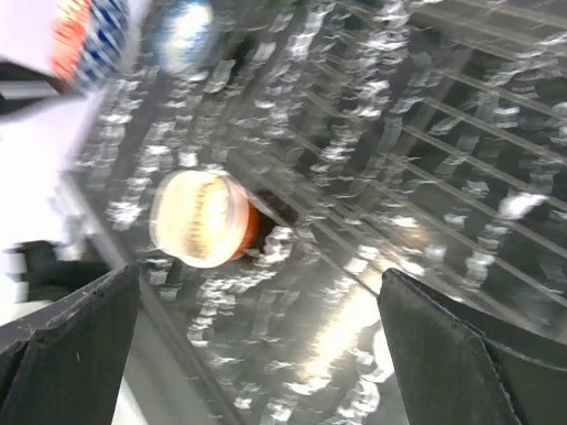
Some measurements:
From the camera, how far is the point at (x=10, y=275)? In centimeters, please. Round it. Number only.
57
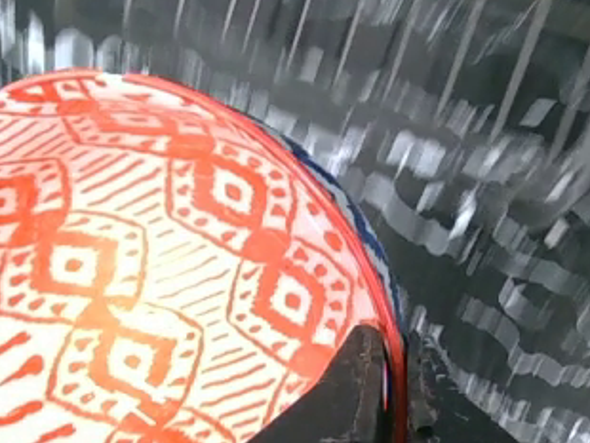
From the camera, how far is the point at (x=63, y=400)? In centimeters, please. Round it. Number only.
19
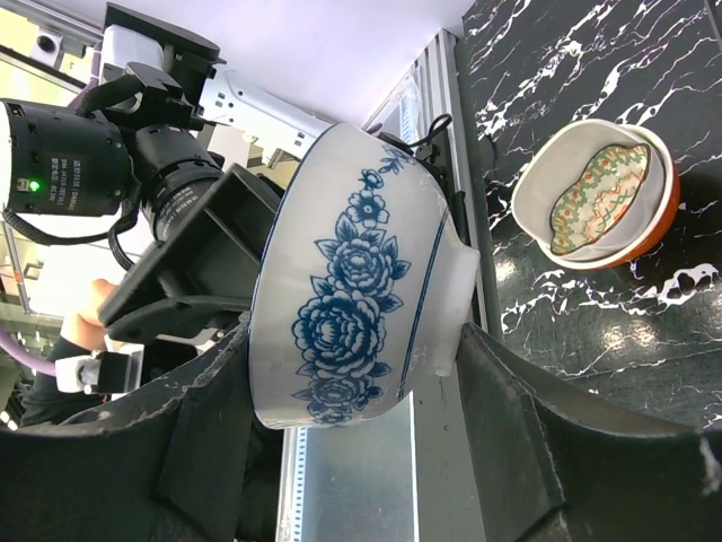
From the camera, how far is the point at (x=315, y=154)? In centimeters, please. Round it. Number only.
13
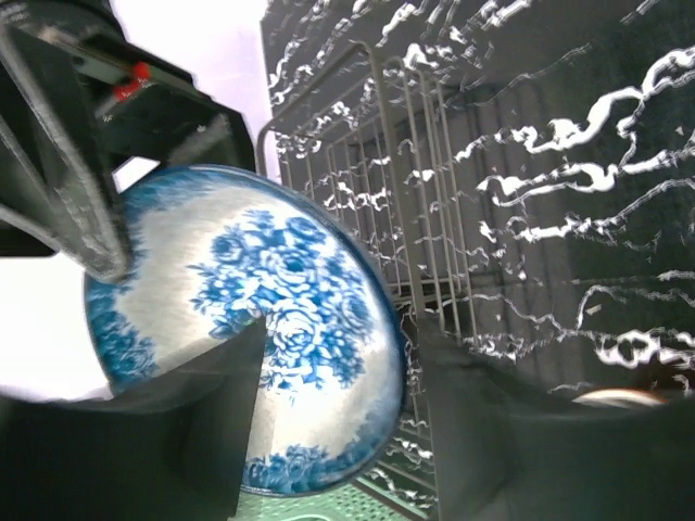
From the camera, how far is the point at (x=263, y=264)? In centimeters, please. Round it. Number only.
16
